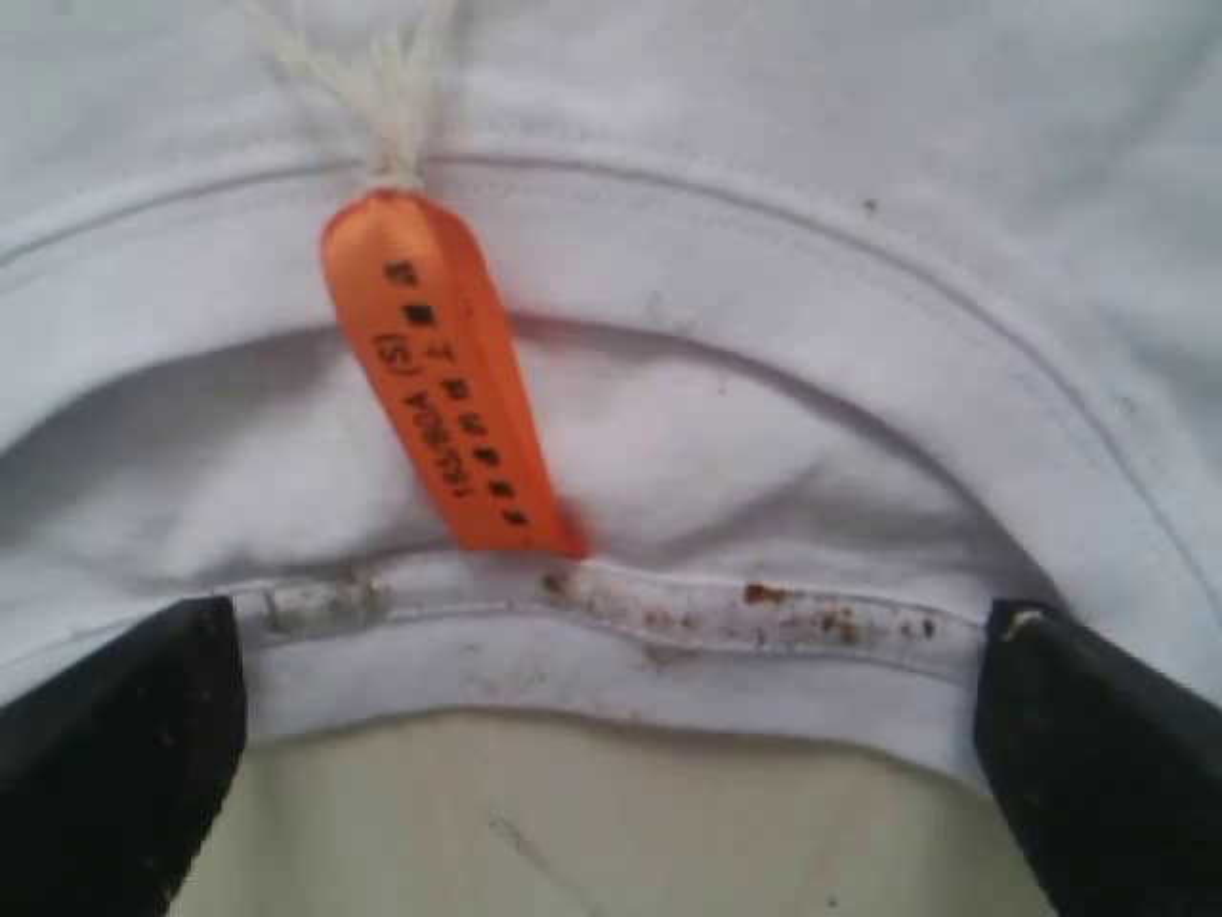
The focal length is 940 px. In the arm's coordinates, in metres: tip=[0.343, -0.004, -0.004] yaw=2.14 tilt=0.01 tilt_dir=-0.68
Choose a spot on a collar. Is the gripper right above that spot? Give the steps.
Collar: at (802, 650)
Spot straight below the gripper: (620, 620)
Error right in the image ~ 0.026 m
Error up in the image ~ -0.005 m
Image right, in the arm's axes = (cos(yaw), sin(yaw)) = (cos(2.14), sin(2.14)) = (-0.539, 0.842)
Image up, in the arm's axes = (-sin(yaw), cos(yaw)) = (-0.842, -0.539)
Move = error right * image right + error up * image up = 0.026 * (-0.539, 0.842) + (-0.005) * (-0.842, -0.539) = (-0.010, 0.025) m
Target = tip + move = (0.343, -0.004) + (-0.010, 0.025) = (0.333, 0.021) m
Length of the move = sqrt((-0.010)**2 + 0.025**2) = 0.027 m
Lined up (within 0.02 m)? 0.027 >= 0.02, so no
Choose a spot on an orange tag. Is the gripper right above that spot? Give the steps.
Orange tag: at (449, 383)
Spot straight below the gripper: (620, 620)
Error right in the image ~ -0.020 m
Error up in the image ~ 0.038 m
Image right, in the arm's axes = (cos(yaw), sin(yaw)) = (cos(2.14), sin(2.14)) = (-0.539, 0.842)
Image up, in the arm's axes = (-sin(yaw), cos(yaw)) = (-0.842, -0.539)
Move = error right * image right + error up * image up = -0.020 * (-0.539, 0.842) + 0.038 * (-0.842, -0.539) = (-0.021, -0.037) m
Target = tip + move = (0.343, -0.004) + (-0.021, -0.037) = (0.322, -0.041) m
Length of the move = sqrt((-0.021)**2 + (-0.037)**2) = 0.043 m
Lined up (within 0.02 m)? 0.043 >= 0.02, so no
